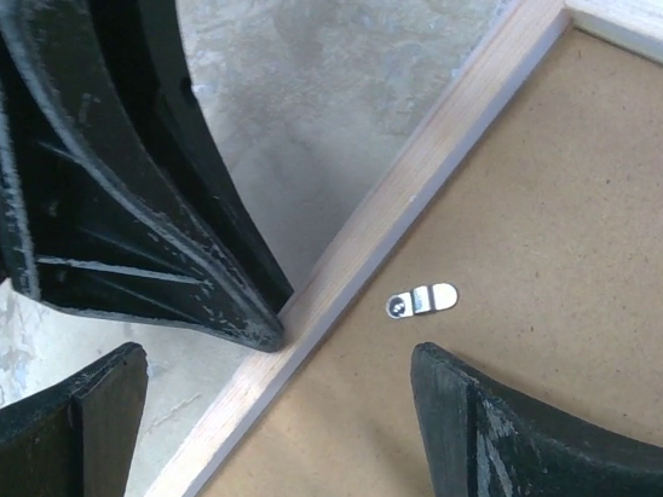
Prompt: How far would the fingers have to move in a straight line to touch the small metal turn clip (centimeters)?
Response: around 5 centimeters

